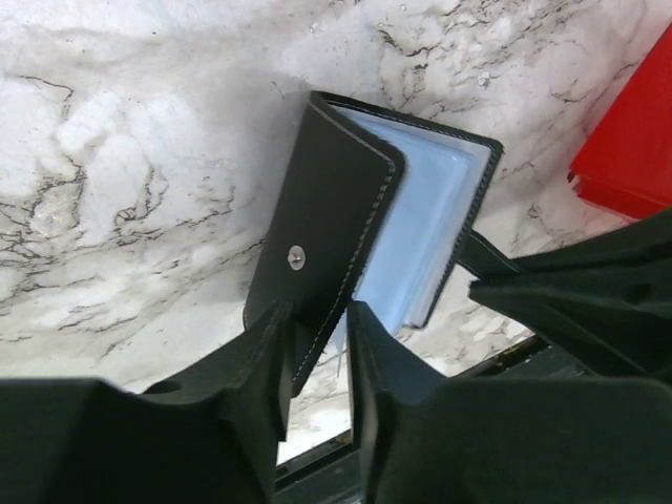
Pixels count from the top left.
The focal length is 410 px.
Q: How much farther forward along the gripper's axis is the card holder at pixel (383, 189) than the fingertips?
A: Still 1.1 cm.
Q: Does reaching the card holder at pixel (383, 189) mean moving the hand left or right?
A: Right, as far as I can tell.
